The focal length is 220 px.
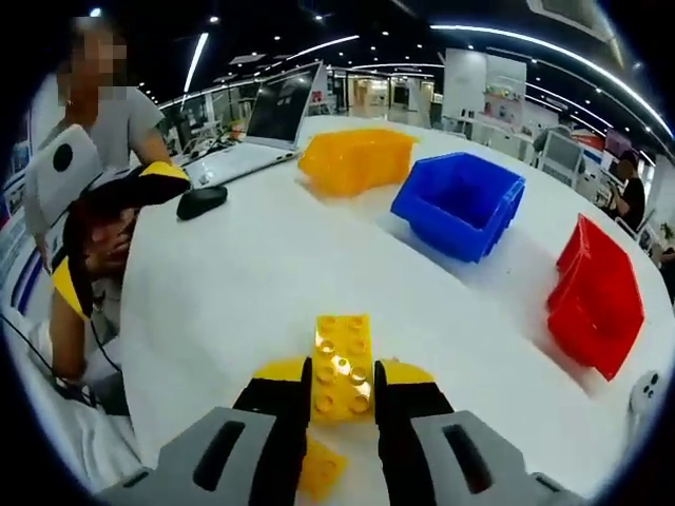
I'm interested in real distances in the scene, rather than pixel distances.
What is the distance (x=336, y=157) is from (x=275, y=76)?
0.525 metres

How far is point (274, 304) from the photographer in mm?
180

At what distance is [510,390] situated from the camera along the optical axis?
10.6 centimetres

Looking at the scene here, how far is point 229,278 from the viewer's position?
0.203 meters

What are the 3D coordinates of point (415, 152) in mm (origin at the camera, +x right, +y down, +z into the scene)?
(189, -267, 515)

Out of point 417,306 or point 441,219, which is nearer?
point 417,306

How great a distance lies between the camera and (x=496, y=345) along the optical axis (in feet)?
0.450

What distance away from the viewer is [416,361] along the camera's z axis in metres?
0.138

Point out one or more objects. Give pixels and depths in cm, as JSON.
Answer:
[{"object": "yellow block", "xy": [341, 368], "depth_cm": 10.3}]

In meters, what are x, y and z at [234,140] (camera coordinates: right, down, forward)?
(-0.429, -0.455, 0.728)

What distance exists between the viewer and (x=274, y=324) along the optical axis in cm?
16.5

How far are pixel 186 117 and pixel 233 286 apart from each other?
3.512ft

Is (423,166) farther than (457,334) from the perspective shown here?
Yes

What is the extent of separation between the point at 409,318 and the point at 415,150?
0.516m

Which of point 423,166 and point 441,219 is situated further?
point 423,166

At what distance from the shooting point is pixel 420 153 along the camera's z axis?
0.514 m

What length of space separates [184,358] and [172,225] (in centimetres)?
26.2

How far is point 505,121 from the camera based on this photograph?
226.7 centimetres
